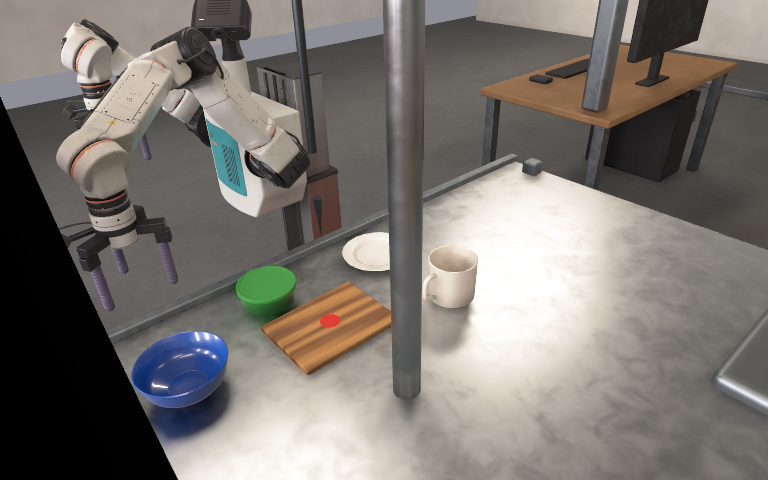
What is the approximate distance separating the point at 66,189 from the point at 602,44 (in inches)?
136.07

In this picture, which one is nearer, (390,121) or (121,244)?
(390,121)

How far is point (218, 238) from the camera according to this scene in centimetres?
306.2

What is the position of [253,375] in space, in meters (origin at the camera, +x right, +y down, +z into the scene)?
(-0.252, 0.262, 1.032)

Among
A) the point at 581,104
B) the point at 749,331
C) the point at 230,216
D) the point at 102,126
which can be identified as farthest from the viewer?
the point at 230,216

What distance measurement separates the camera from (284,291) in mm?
1178

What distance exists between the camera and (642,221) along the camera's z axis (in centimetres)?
148.7

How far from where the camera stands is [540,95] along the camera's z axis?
282.0 cm

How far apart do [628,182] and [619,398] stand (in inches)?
114.49

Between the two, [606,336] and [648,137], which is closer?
[606,336]

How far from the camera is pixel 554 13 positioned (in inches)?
300.38

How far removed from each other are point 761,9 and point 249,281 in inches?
270.64

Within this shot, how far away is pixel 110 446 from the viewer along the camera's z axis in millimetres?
66

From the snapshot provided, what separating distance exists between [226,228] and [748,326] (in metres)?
2.666

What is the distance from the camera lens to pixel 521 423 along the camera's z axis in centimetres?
91.9

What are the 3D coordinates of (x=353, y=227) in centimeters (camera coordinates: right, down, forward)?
(-8.4, -3.4, 146.4)

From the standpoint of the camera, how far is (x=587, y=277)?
4.174 ft

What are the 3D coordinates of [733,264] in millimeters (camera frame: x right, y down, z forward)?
(852, 60, 1301)

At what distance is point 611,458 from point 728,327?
0.465 m

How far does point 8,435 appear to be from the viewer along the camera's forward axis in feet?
0.254

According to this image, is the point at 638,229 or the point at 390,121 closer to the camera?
the point at 390,121

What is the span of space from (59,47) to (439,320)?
7.022 meters

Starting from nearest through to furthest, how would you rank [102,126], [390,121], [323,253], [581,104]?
[390,121], [102,126], [323,253], [581,104]
